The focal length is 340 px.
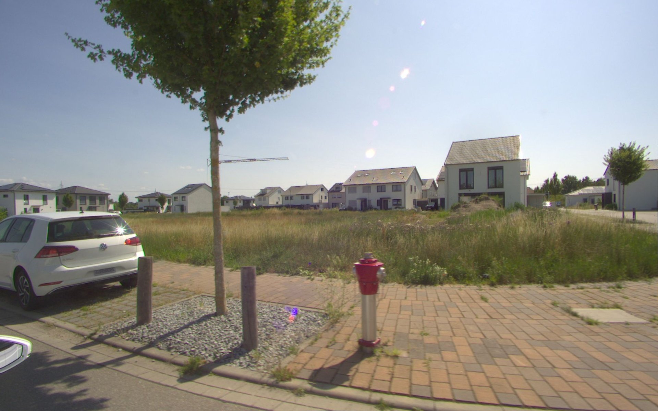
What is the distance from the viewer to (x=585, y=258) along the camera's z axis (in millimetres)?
6650

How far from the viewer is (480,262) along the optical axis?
6.75 metres

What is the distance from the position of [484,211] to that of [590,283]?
23066 mm

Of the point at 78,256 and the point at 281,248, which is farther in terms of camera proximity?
the point at 281,248

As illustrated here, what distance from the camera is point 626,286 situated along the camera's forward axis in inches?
226

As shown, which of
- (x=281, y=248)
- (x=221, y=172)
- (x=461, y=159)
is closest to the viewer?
(x=221, y=172)

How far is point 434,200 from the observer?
72.8 m

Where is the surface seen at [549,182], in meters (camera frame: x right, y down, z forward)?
(45.99, -5.84, 70.45)

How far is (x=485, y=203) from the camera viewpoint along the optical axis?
3138 cm

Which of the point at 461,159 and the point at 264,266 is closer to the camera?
the point at 264,266

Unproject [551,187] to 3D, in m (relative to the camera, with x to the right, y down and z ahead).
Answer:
(38.16, -4.02, 57.72)

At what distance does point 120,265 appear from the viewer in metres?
5.78

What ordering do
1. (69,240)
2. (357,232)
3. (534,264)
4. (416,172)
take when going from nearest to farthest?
(69,240) < (534,264) < (357,232) < (416,172)

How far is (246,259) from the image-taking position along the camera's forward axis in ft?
28.7

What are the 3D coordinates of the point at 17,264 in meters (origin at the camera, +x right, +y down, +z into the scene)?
(-4.91, 0.80, 5.31)

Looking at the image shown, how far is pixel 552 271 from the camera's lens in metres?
6.30

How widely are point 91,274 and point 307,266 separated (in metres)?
4.07

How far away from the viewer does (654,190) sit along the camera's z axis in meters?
51.8

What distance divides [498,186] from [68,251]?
43.8 metres

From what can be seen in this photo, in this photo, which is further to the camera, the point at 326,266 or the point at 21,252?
the point at 326,266

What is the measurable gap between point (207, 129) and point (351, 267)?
4.60 metres

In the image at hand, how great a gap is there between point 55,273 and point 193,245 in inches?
195

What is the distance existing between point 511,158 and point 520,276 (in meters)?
36.3
